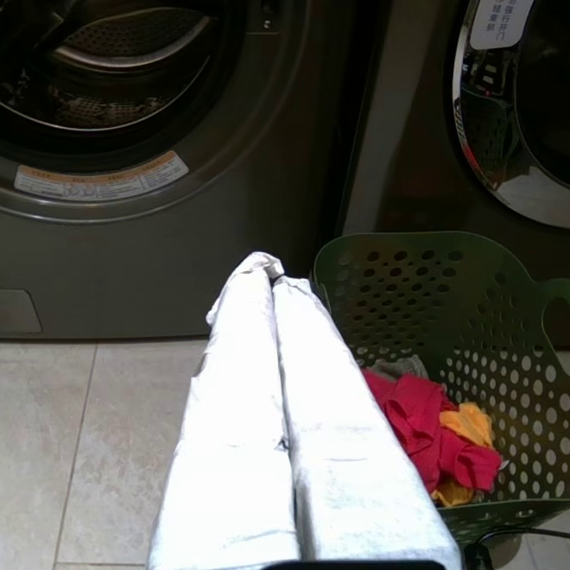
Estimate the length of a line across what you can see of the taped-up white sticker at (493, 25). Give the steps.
Real span ≈ 5.3 cm
Edges: (472, 25), (524, 25)
Span in the image = 524 − 472 = 52 px
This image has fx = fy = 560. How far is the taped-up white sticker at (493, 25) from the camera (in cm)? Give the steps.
Depth = focal length × real span ÷ span in the image = 560 × 5.3 ÷ 52 = 57.1 cm
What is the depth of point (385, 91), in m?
0.658
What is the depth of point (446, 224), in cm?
78.8
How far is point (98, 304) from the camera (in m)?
0.918
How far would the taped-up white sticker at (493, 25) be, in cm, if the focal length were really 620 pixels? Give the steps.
Depth = focal length × real span ÷ span in the image = 620 × 5.3 ÷ 52 = 63.2 cm
